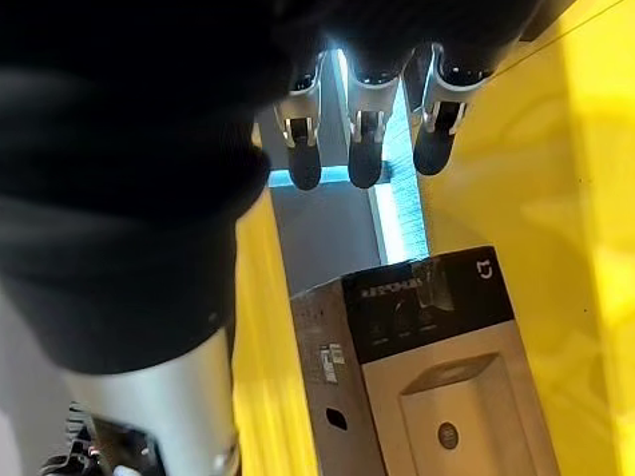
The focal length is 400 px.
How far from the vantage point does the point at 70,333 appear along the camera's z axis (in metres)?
0.078

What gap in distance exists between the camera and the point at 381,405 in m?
0.498

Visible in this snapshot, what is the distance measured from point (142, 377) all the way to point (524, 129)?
53.3 centimetres

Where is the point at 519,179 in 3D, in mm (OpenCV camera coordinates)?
(260, -75, 513)

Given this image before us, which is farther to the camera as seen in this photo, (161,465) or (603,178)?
(603,178)

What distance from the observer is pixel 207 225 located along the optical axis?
0.233 ft

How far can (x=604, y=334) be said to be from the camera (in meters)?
0.453

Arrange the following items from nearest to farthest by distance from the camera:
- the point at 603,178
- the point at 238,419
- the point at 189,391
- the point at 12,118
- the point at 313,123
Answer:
the point at 12,118 < the point at 189,391 < the point at 313,123 < the point at 238,419 < the point at 603,178

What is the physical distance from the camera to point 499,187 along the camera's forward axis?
539mm

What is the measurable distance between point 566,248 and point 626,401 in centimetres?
18.6

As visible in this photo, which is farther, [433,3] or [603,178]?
[603,178]

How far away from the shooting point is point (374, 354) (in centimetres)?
50.1

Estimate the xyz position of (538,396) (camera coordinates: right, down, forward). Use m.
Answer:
(0.302, 0.217, 0.537)

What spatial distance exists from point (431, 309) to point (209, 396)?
475 millimetres

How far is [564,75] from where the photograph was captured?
1.477 ft

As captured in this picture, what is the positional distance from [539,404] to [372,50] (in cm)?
60.9

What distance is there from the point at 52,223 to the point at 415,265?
1.687 feet

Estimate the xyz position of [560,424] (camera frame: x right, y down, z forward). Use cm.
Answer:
(31.9, 24.5, 51.3)

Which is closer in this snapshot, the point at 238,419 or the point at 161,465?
the point at 161,465

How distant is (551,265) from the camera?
49.2cm

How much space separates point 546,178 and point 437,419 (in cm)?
33.7

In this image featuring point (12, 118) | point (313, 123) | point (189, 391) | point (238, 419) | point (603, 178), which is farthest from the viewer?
point (603, 178)

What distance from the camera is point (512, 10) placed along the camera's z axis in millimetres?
72
